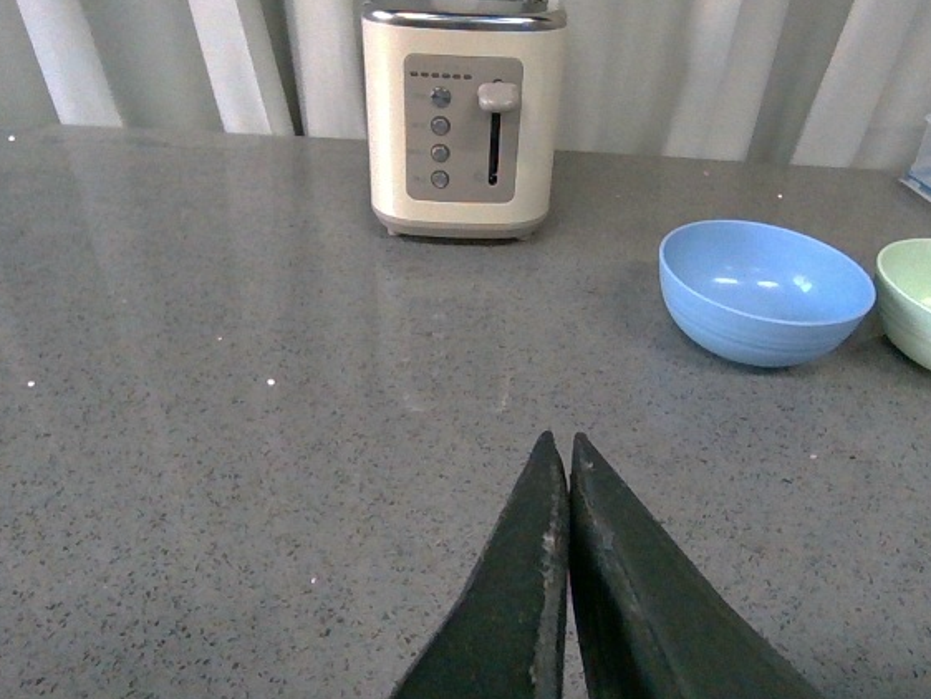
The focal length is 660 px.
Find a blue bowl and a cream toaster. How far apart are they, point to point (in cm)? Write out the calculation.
Blue bowl: at (759, 292), depth ≈ 48.0 cm
Cream toaster: at (464, 50), depth ≈ 46.0 cm
Offset across the image ≈ 27.2 cm
Depth offset = 48.0 − 46.0 = 2.0 cm
Distance = √(offset across the image² + depth offset²) = √(27.2² + 2.0²) = 27.3 cm
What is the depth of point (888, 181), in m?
0.742
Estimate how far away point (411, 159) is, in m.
0.504
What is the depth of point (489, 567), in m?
0.071
